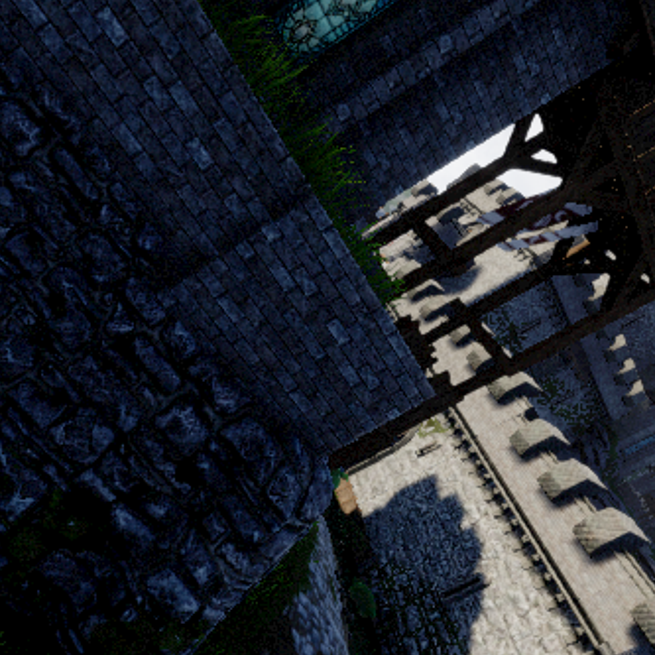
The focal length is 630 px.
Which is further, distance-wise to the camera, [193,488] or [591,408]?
[591,408]

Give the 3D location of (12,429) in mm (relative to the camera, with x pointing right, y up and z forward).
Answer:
(-3904, -1267, 7317)

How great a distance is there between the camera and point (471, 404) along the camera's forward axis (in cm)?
3636

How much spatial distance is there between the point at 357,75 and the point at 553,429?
25734 millimetres

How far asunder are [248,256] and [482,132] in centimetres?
668

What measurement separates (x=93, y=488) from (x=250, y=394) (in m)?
2.42

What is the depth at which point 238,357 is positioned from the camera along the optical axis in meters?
8.04

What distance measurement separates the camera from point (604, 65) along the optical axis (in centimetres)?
1207

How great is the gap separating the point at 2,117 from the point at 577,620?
2726cm

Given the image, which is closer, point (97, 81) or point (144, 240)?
point (97, 81)

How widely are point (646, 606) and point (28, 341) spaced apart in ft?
80.9

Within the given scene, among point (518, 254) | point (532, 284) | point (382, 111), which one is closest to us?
point (382, 111)

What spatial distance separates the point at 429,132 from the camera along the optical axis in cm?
1198

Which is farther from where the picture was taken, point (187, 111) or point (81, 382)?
point (81, 382)

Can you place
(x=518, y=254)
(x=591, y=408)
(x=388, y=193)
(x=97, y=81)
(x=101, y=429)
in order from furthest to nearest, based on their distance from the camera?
(x=591, y=408) → (x=518, y=254) → (x=388, y=193) → (x=101, y=429) → (x=97, y=81)

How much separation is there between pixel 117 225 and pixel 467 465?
98.2 feet

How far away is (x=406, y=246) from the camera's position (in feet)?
192

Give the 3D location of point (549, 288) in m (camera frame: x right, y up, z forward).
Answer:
(17.90, 3.22, 55.01)

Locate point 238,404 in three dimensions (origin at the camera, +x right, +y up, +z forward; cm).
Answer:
(-121, -102, 827)

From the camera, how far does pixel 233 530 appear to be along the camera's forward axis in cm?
860

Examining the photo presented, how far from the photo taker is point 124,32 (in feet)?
19.9

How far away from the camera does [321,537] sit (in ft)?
58.5

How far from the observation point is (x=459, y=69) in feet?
37.9
